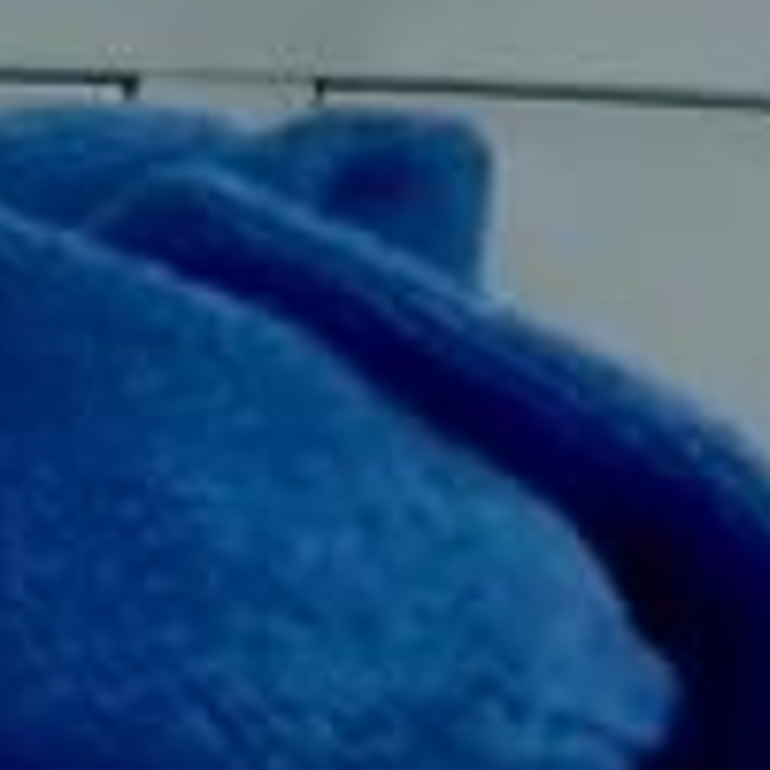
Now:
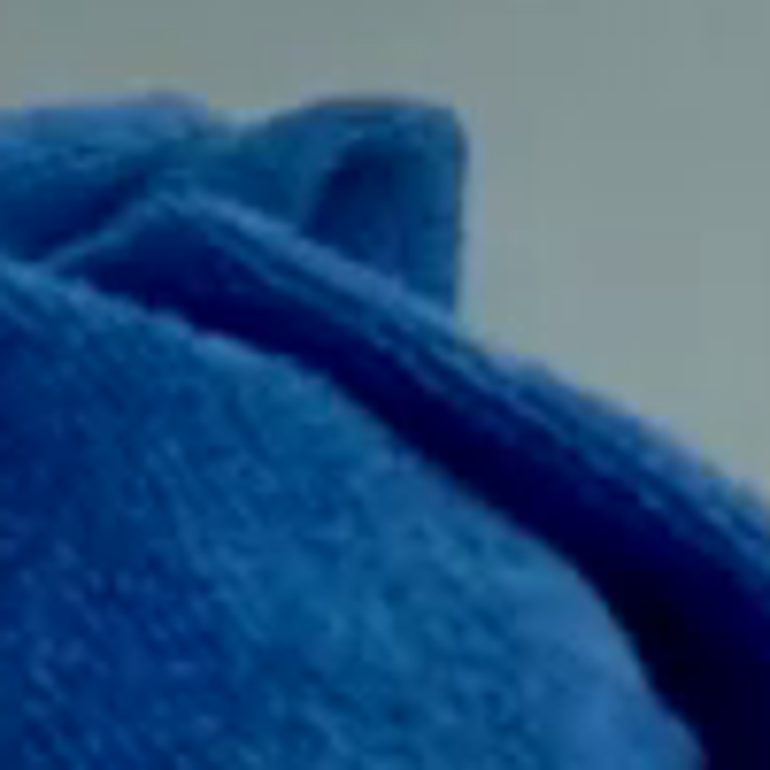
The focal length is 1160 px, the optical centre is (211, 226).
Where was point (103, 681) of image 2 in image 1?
on the gripper
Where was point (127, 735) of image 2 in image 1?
on the gripper
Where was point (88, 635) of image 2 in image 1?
on the gripper
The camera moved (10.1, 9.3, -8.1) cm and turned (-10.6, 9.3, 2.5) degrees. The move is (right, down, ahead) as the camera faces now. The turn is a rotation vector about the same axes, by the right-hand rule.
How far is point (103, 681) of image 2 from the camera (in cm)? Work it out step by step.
Match in image 1: it moves with the camera, so can't triangulate
Estimated depth ≈ 6.9 cm
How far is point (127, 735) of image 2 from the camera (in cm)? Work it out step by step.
Match in image 1: it moves with the camera, so can't triangulate
Estimated depth ≈ 6.7 cm
